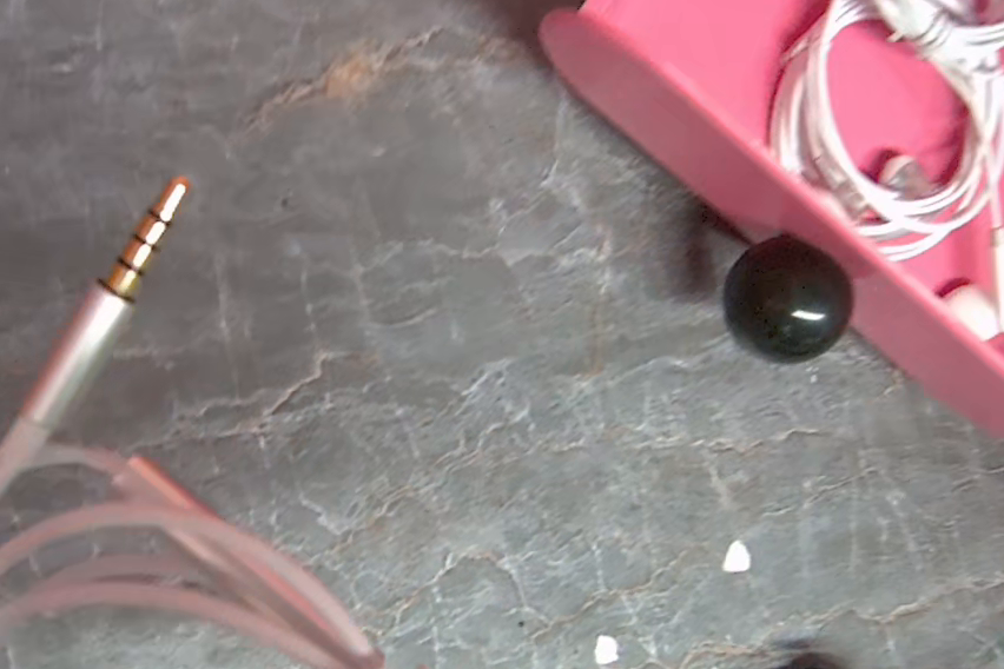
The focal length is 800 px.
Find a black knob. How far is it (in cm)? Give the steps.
Location: (790, 297)
Opposite edges: (730, 272), (845, 329)
Size in pixels = √((845 − 730)² + (329 − 272)²) = 128 px
Real size ≈ 3.0 cm
Distance from the camera = focal length × real size / size in pixels = 800 × 3.0 / 128 = 18.8 cm
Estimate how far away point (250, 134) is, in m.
0.206
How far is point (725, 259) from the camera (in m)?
0.242
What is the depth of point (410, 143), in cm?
21.8
